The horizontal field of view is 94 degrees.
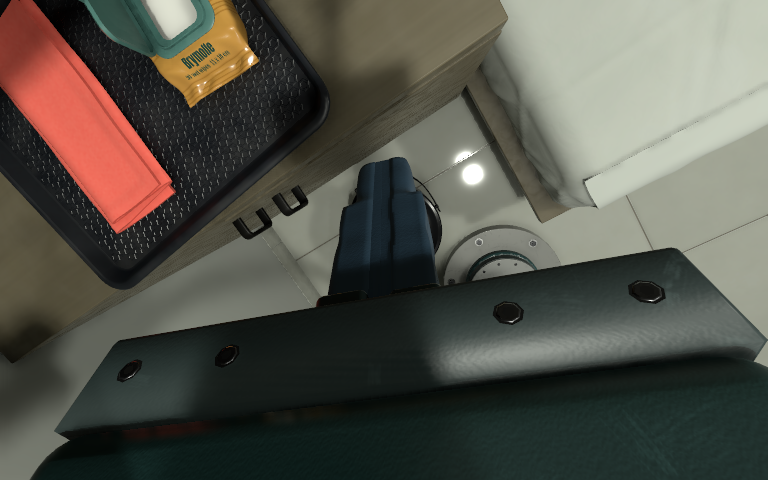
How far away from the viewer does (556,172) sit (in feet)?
2.426

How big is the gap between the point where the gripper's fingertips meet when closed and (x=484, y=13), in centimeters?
24.7

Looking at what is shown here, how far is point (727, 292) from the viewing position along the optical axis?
1147mm

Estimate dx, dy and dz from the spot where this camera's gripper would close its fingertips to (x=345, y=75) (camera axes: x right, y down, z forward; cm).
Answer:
(-3.8, -13.0, 18.9)

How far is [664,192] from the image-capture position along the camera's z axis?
3.568 ft

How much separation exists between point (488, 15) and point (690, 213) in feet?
3.779

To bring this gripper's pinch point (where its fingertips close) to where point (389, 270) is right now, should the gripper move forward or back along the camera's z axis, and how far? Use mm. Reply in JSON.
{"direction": "back", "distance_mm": 57}

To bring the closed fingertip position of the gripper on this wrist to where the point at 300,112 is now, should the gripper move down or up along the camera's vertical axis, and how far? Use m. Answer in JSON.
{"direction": "up", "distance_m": 0.100}

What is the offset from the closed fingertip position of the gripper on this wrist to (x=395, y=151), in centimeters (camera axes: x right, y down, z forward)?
(3.5, -25.9, 101.2)

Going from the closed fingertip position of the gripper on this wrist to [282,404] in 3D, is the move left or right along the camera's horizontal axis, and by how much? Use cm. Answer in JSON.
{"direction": "left", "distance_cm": 1.8}

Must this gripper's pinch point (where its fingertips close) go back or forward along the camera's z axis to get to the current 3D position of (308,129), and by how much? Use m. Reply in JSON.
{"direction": "forward", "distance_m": 0.188}

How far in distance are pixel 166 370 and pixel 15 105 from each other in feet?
1.685

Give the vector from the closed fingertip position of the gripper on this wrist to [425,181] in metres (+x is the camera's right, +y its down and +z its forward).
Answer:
(0.133, -0.166, 1.027)

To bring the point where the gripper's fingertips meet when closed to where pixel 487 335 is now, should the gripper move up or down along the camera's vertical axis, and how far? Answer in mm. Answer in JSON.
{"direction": "down", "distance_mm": 39}

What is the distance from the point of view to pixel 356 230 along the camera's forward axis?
0.110 meters

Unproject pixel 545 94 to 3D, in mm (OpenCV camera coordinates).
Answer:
(291, -262, 653)

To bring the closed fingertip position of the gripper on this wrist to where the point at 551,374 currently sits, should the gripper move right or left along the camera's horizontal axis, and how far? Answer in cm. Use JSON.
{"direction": "right", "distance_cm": 2.2}

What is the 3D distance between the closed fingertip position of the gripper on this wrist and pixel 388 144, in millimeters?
1047

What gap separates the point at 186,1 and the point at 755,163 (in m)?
1.423

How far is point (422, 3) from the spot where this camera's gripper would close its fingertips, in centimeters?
24.5
